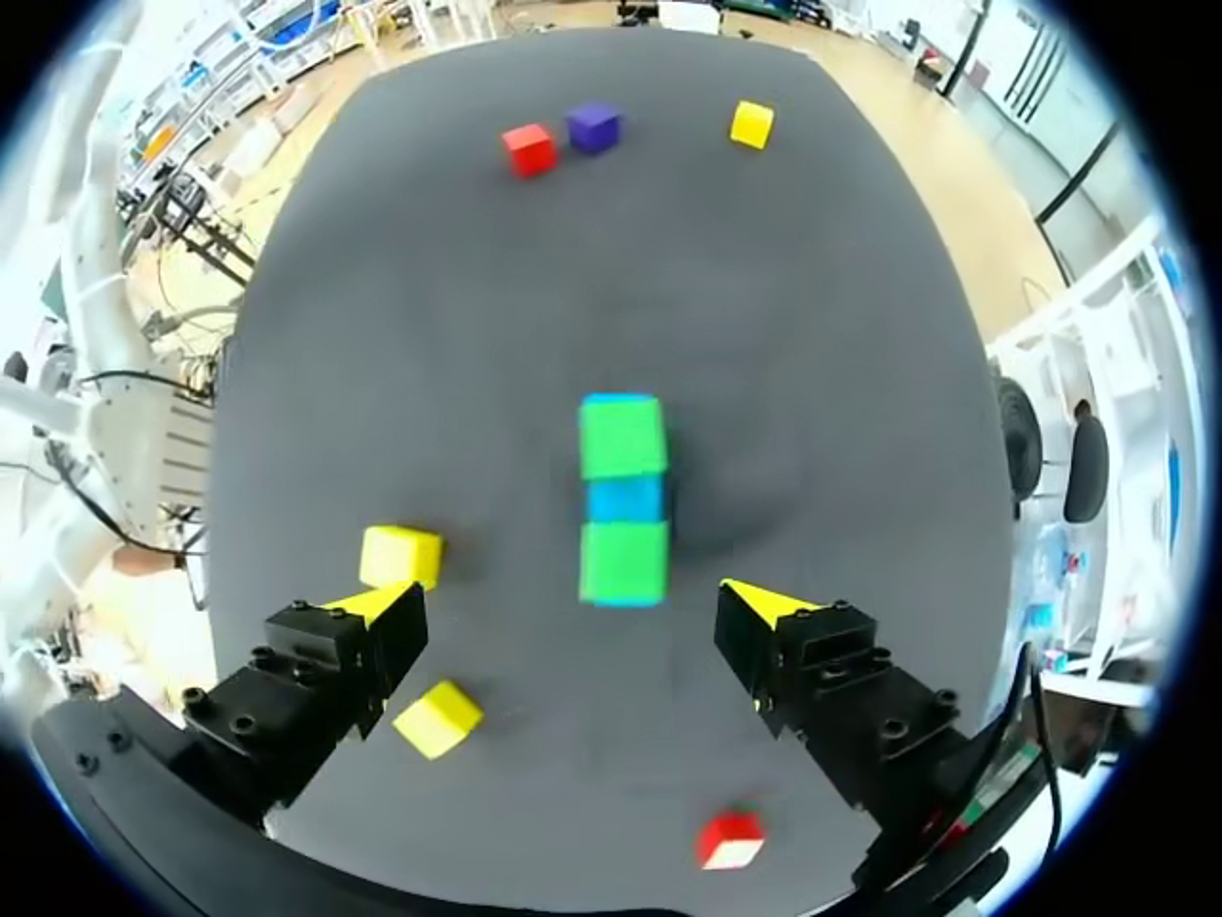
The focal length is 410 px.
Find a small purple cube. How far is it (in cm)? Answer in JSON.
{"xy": [592, 123], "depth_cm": 23.4}
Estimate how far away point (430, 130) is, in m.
0.290
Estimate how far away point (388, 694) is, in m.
0.072
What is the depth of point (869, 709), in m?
0.042
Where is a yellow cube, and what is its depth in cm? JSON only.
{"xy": [443, 717], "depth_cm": 16.5}
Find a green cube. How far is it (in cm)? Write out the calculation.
Location: (621, 553)
Edges: (581, 564), (667, 564)
Size in pixels = 667 − 581 = 86 px
Real size ≈ 3.3 cm
Distance = focal length × real size ÷ size in pixels = 410 × 3.3 ÷ 86 = 15.7 cm
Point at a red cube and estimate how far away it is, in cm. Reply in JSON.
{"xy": [531, 151], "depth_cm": 24.1}
